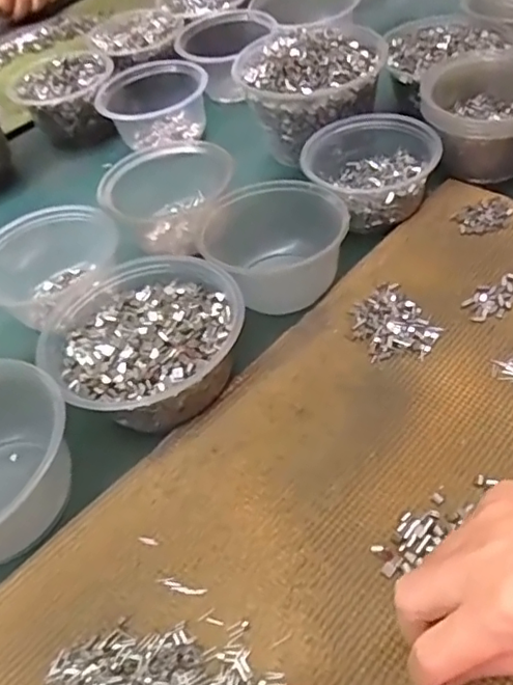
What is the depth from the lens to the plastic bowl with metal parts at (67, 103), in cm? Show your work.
Edges: (7, 90), (113, 131)
Real span across the line of sight ≈ 13.0 cm
Span in pixels = sqrt((113 - 7)^2 + (131 - 90)^2) = 114 px
Focal length ≈ 610 px
Depth = focal length * real span / span in pixels = 610 * 13.0 / 114 = 69.6 cm
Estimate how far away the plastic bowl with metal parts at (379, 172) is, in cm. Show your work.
Edges: (299, 158), (441, 158)
Real span across the line of sight ≈ 12.2 cm
Span in pixels = 441 - 299 = 142 px
Depth = focal length * real span / span in pixels = 610 * 12.2 / 142 = 52.4 cm
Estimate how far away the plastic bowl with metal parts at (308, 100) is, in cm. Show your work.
Edges: (253, 112), (386, 44)
Real span across the line of sight ≈ 14.7 cm
Span in pixels = sqrt((386 - 253)^2 + (112 - 44)^2) = 149 px
Depth = focal length * real span / span in pixels = 610 * 14.7 / 149 = 60.2 cm
